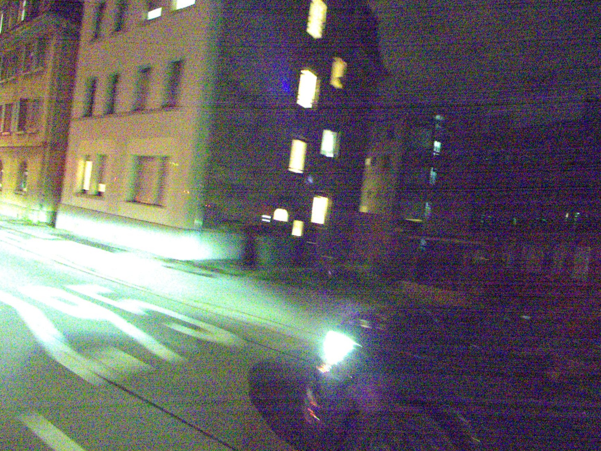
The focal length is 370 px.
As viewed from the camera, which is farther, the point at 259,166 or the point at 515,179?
the point at 515,179

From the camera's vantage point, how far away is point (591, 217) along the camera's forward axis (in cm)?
4974

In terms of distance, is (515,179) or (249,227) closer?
(249,227)

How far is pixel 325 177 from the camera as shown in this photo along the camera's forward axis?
17.2 metres

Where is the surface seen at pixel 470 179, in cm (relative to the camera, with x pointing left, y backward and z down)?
(-1597, -3451, -413)

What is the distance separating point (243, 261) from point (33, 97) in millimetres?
15925

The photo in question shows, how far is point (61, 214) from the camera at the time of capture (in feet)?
55.0

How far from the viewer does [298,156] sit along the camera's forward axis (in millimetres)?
17242

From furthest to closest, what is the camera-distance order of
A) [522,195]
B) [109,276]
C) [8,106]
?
[522,195] > [8,106] > [109,276]

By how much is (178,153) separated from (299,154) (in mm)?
6397

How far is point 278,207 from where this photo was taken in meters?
14.8

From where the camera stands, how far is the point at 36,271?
796 centimetres

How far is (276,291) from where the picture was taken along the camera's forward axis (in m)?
8.11

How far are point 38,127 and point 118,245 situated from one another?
10.8 meters

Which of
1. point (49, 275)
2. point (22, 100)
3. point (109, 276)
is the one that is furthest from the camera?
point (22, 100)

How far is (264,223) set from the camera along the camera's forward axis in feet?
46.9

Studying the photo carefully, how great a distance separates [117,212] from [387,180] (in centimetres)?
2744

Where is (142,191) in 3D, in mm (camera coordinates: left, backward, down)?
(5663, -13512, -1158)

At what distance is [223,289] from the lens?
7.95 meters

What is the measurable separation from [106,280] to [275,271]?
417 cm

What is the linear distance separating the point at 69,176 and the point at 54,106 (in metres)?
4.65

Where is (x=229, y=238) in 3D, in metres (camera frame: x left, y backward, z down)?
(2.45, -12.83, 0.43)

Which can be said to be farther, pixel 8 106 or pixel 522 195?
pixel 522 195
